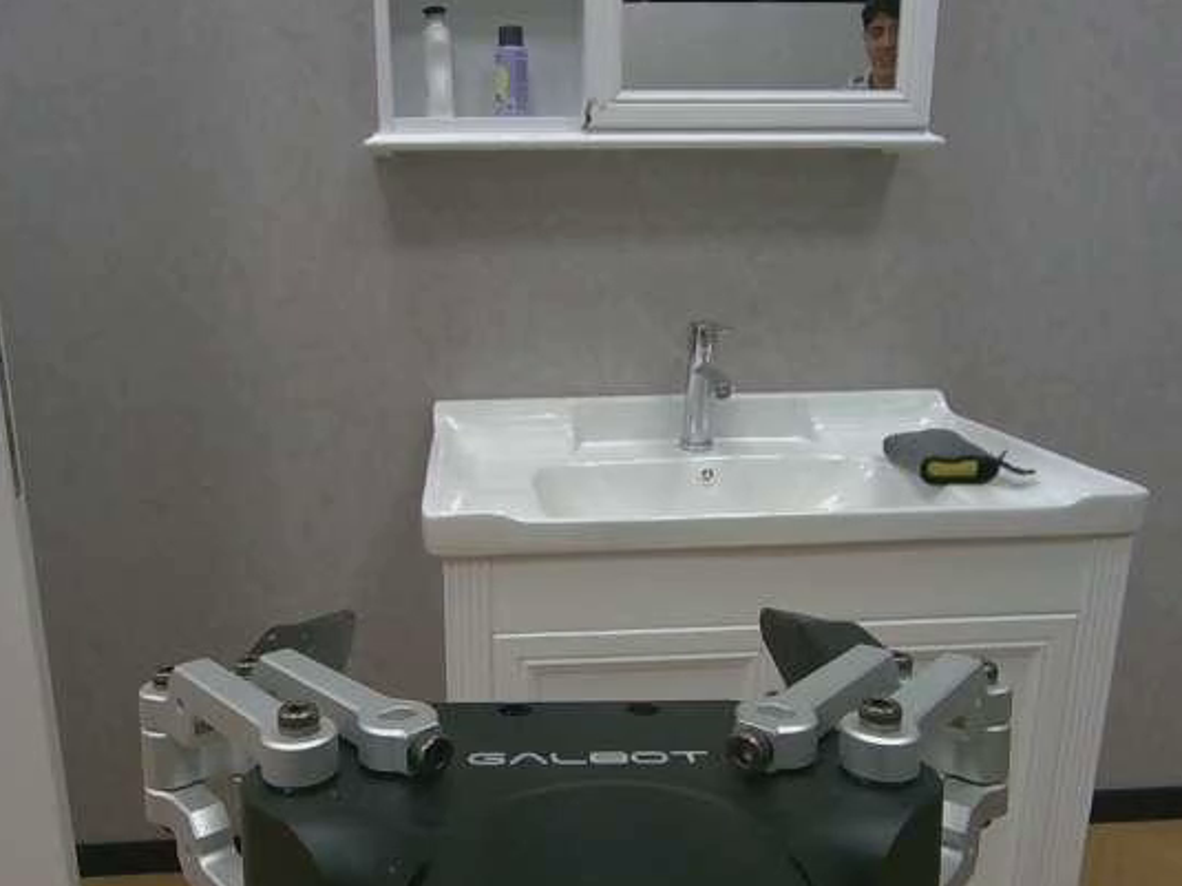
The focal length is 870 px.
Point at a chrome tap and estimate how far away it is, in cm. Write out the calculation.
Location: (710, 383)
Edges: (703, 450), (714, 322)
Apparent size = √((714 − 703)² + (450 − 322)²) = 128 px
True size ≈ 19.2 cm
Distance = focal length × true size / apparent size = 870 × 19.2 / 128 = 130.5 cm
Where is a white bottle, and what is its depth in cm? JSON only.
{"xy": [434, 38], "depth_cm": 116.6}
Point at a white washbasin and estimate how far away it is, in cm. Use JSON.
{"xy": [591, 471], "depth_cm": 125.4}
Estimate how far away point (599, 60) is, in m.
1.142
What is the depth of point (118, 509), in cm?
135.5
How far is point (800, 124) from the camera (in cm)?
117.8
